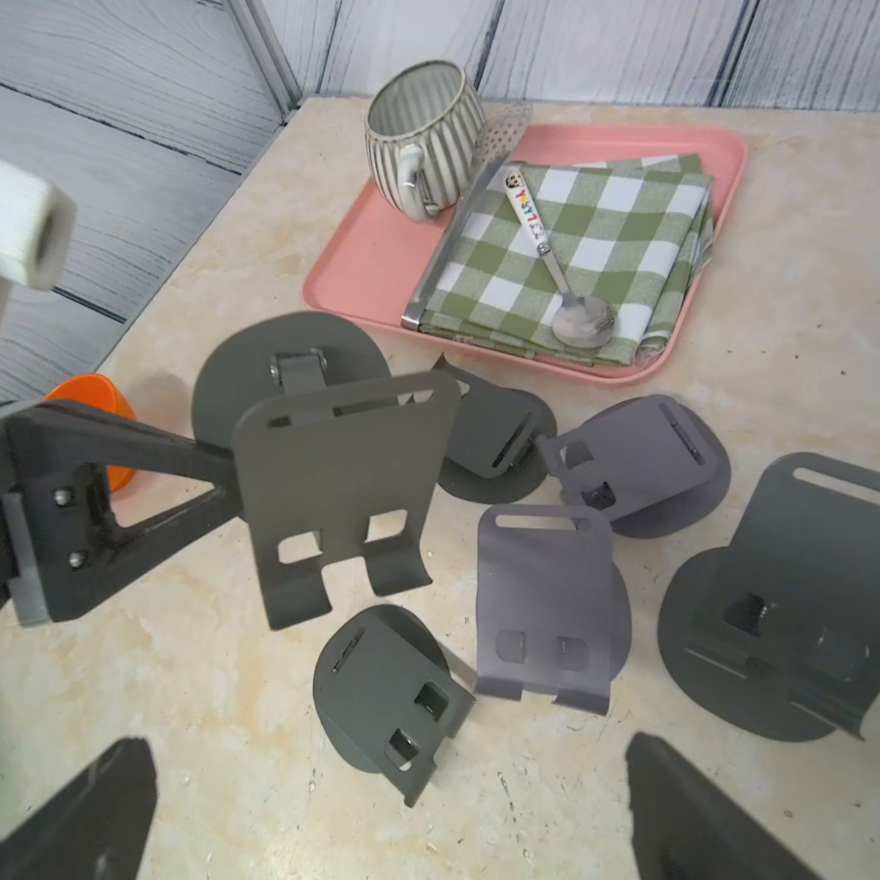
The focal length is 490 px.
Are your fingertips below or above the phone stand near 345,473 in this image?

below

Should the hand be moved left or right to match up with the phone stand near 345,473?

left

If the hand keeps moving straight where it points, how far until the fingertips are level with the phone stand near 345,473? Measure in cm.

8.8

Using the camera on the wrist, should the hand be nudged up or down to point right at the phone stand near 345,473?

up

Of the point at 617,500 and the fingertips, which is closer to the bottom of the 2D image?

the fingertips

